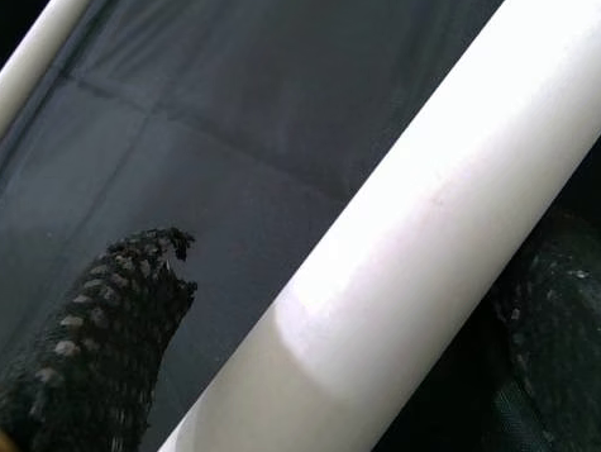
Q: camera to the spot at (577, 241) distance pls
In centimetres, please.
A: 8.0 centimetres
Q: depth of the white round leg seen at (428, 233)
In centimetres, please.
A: 8.3 centimetres
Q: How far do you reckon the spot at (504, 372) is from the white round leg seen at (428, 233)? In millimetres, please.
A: 33 millimetres
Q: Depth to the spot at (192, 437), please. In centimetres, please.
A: 8.9 centimetres
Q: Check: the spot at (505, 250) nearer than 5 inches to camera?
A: Yep
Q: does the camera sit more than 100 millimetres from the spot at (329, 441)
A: Nope
